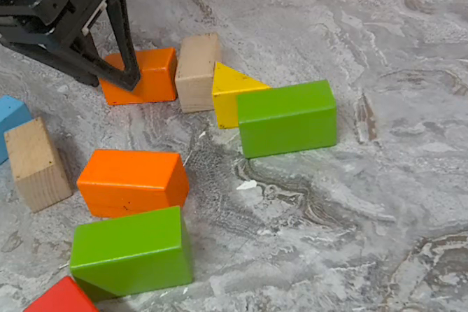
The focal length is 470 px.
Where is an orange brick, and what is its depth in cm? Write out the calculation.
Location: (127, 182)
Edges: (77, 183), (187, 183)
Apparent size = 187 - 77 = 110 px
Actual size ≈ 6.7 cm
Depth = focal length * actual size / apparent size = 470 * 6.7 / 110 = 28.6 cm
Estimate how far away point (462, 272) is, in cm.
22.9
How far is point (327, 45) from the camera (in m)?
0.388
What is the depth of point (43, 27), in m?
0.297
